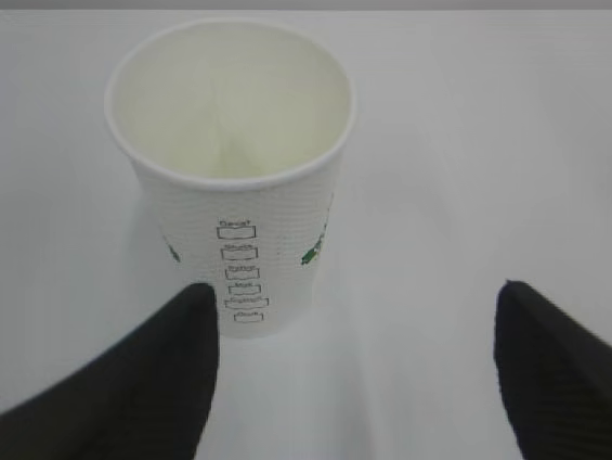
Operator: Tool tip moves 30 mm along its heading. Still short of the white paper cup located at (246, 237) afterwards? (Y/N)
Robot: Y
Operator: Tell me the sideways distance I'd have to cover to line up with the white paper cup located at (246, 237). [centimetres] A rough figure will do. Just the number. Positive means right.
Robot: -4
